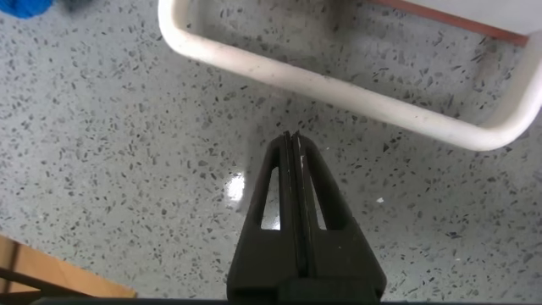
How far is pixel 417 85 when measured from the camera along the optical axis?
0.14 m

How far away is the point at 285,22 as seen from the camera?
141 millimetres

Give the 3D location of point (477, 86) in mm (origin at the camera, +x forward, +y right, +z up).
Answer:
(135, 103, 34)

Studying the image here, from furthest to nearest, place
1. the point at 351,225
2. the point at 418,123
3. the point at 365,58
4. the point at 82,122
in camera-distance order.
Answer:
the point at 82,122, the point at 365,58, the point at 418,123, the point at 351,225

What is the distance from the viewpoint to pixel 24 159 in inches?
6.67

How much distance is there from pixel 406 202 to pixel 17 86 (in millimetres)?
235

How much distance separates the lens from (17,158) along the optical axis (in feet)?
0.56

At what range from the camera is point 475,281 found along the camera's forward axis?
5.77 inches

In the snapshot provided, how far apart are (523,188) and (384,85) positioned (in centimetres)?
8.7

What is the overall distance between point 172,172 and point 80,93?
0.07 meters

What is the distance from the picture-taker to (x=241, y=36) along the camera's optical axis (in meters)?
0.14

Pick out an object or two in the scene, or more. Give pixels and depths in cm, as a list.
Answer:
- white loop handle [340,89]: 10.5 cm

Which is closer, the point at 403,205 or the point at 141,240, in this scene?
the point at 403,205

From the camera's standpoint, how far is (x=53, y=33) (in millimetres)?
157

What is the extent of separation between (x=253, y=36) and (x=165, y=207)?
0.357 feet

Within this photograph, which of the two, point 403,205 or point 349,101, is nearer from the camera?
point 349,101

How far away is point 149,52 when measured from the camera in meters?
0.15

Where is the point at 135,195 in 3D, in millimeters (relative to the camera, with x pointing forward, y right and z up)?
(164, -80, -24)
